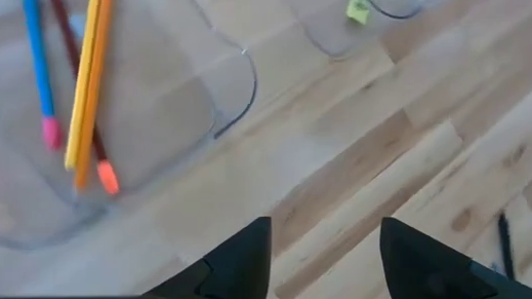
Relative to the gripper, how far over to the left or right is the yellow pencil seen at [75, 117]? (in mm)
185 mm left.
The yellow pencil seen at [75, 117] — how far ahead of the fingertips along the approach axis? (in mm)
156 mm.
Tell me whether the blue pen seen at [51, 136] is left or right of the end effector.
Left.
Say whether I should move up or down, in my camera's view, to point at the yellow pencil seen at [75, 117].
Up.
